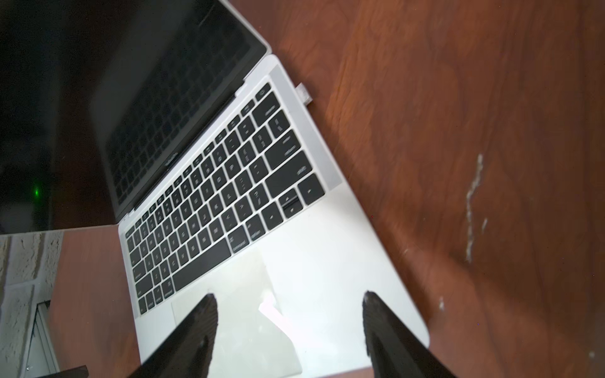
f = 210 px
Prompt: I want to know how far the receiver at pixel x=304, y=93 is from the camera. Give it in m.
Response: about 0.163 metres

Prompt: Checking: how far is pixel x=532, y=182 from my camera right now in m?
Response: about 0.100 metres

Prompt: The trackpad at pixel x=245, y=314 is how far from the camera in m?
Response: about 0.177 metres

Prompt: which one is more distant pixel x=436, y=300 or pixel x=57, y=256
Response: pixel x=57, y=256

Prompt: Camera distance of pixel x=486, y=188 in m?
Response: about 0.109 metres

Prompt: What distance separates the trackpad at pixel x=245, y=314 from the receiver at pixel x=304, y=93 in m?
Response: about 0.174 metres

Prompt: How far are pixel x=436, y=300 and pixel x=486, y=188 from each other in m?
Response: about 0.062 metres

